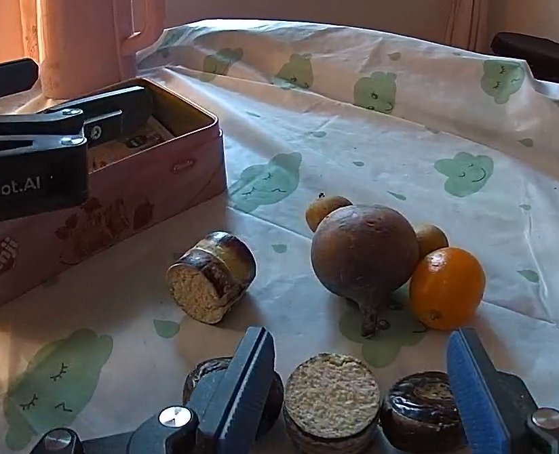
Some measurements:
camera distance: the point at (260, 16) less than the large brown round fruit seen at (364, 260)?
no

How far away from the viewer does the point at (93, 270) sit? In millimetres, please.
Its depth is about 218 millimetres.

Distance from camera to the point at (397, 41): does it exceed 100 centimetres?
no

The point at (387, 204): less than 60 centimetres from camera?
yes

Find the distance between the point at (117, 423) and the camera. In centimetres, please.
Its depth is about 14.6 centimetres.

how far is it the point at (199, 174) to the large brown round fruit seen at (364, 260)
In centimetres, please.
Somewhere around 12.8 centimetres.

